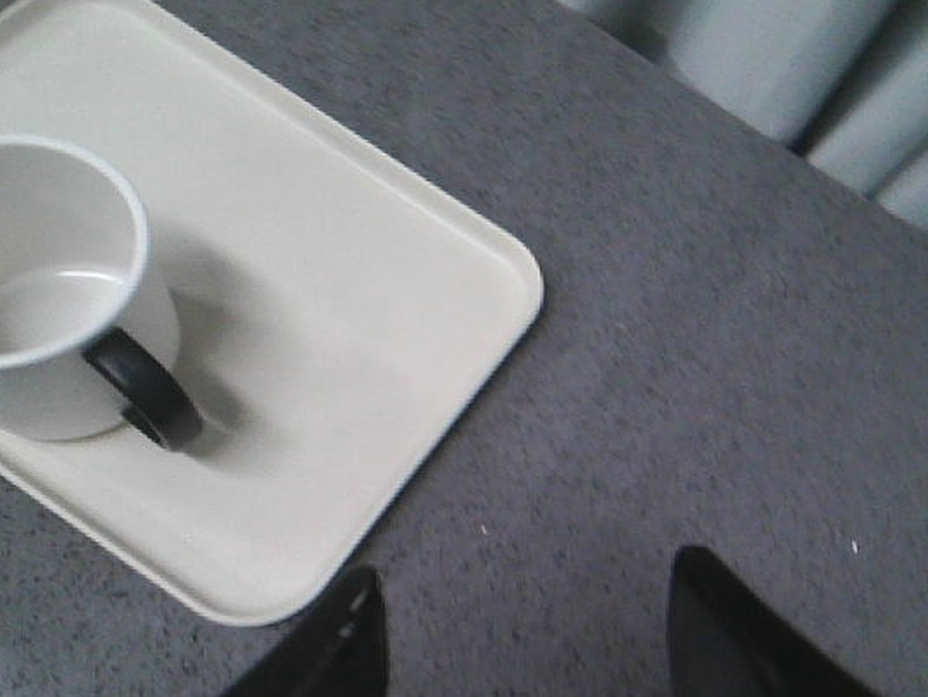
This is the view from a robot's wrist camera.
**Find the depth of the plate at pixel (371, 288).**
About 0.404m from the camera.

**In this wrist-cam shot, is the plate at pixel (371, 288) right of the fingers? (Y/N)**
N

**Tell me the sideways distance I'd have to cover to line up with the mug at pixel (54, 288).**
About 0.212m left, I think.

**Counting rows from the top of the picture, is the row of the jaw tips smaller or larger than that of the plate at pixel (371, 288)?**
The row number is larger for the jaw tips.

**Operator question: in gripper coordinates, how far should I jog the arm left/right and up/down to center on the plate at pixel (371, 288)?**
Go 0.076m left and 0.026m down.

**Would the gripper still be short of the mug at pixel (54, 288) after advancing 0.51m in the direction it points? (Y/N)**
N

